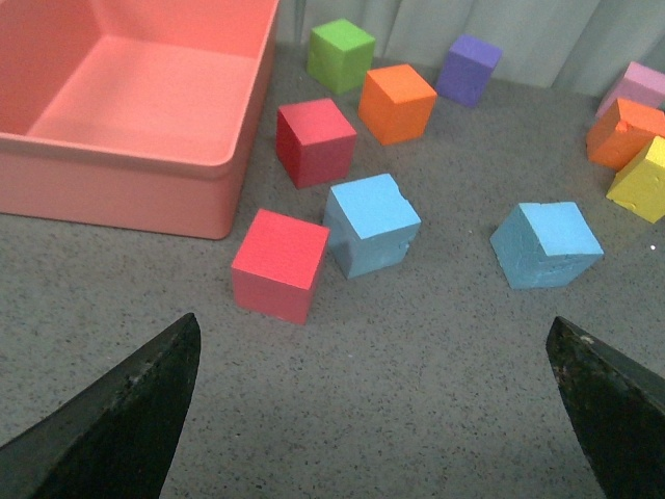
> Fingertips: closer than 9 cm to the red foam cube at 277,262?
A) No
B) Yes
A
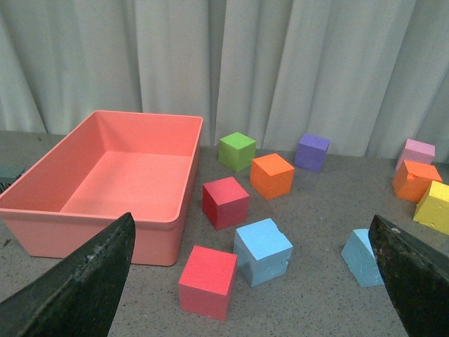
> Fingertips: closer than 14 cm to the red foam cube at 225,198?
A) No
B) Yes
A
